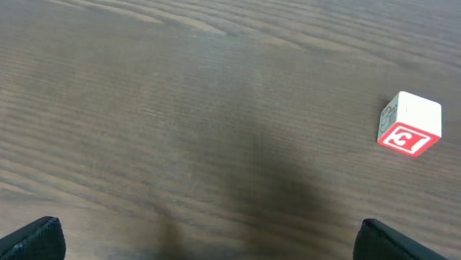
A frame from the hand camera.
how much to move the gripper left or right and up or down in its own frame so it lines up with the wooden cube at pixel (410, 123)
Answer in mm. 139 millimeters right, 23 millimeters down
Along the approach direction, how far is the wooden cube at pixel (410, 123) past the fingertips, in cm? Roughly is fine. 12 centimeters
